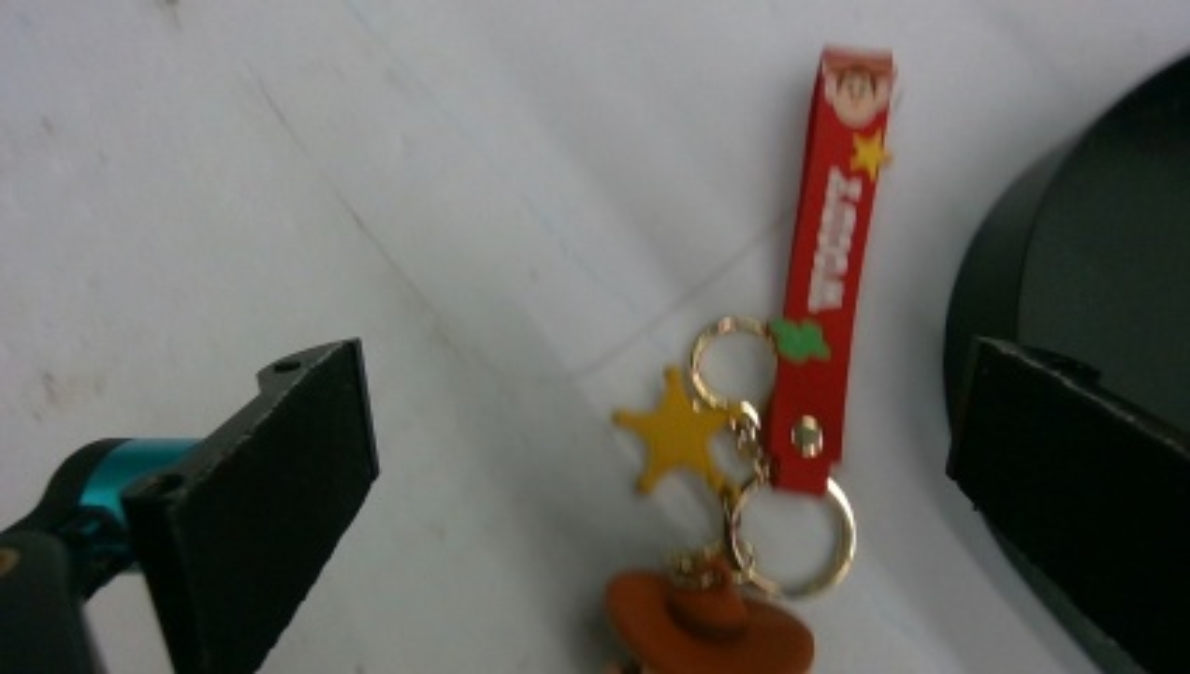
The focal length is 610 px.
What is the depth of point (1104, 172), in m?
0.15
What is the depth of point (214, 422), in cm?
15.3
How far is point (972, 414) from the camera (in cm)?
8.8
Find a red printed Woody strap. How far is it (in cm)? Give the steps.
Location: (854, 91)
Edge pixels: (790, 487), (859, 51)
Size in the image = √((859 − 790)² + (487 − 51)²) = 441 px
True size ≈ 10.5 cm
Depth = focal length × true size / size in the image = 610 × 10.5 / 441 = 14.5 cm
